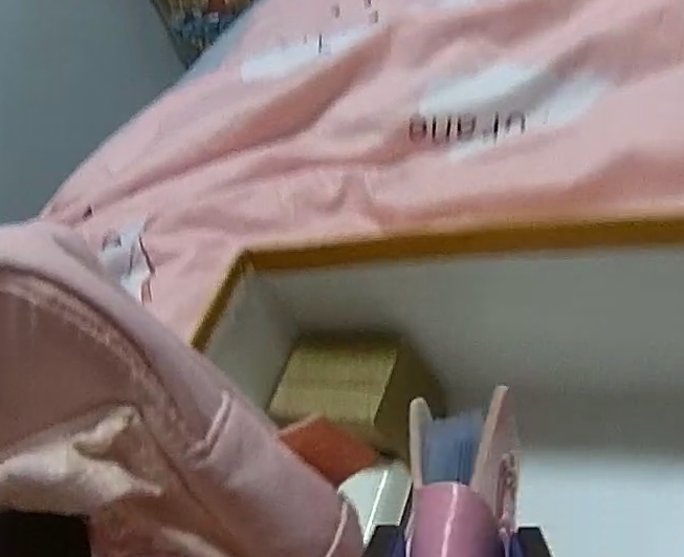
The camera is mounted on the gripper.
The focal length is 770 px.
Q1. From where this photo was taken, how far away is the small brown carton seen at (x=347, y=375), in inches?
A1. 14.1 inches.

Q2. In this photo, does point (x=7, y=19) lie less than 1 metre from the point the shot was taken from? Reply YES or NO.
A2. NO.

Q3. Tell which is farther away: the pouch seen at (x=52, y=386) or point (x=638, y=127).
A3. Point (x=638, y=127).

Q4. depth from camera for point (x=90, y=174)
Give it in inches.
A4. 26.7 inches.

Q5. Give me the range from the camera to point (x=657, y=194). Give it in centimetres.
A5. 43.0 centimetres.

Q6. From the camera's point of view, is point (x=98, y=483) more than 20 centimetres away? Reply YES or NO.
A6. NO.

